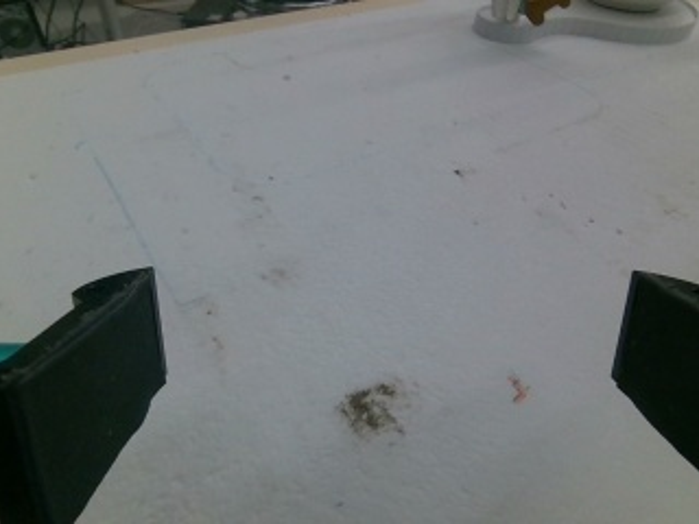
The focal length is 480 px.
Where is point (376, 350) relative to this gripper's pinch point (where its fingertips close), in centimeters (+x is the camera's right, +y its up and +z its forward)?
(0.3, -2.7, 7.1)

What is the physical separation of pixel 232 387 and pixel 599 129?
0.292 metres

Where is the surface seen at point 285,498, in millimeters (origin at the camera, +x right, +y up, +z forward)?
(-20, -73, 145)

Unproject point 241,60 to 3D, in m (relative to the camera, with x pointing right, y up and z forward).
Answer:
(-0.084, 0.156, 0.365)

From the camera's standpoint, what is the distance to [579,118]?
12.97 inches

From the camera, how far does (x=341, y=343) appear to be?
186mm

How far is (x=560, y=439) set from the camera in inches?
6.47

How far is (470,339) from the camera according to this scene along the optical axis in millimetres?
192

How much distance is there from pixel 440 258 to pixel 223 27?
0.344 meters

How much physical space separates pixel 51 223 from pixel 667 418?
24.7 cm

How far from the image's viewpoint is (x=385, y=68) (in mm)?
367

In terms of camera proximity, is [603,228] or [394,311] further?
[603,228]

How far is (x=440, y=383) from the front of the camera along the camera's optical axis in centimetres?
17.7

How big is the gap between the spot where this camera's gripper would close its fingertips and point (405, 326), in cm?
8.4

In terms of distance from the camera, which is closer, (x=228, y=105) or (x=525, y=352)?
(x=525, y=352)

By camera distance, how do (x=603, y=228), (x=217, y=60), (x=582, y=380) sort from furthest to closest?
(x=217, y=60) → (x=603, y=228) → (x=582, y=380)

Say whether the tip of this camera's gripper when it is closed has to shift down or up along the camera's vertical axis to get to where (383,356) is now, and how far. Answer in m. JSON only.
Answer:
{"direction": "down", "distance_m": 0.029}

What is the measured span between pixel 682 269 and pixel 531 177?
0.088 metres

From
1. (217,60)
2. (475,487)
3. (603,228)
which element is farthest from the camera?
(217,60)

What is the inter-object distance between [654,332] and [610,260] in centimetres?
15.9

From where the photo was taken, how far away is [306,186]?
0.840 ft

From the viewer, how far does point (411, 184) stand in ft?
0.862

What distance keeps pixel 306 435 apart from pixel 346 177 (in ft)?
0.487

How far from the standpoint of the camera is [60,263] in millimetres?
206

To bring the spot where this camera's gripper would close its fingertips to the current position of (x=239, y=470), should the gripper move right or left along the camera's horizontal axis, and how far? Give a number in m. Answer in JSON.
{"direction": "left", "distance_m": 0.043}

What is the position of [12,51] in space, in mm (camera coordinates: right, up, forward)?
(-958, 599, 1317)
